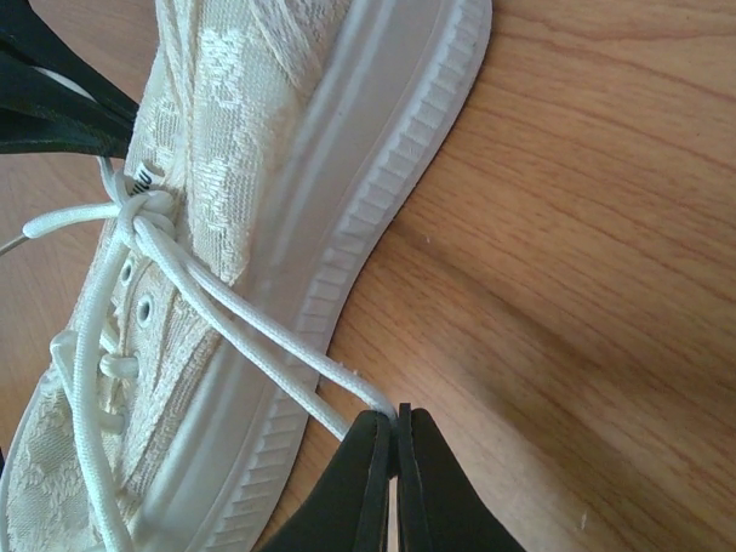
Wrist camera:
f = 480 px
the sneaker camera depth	108 mm
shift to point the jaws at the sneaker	21 mm left / 60 mm up
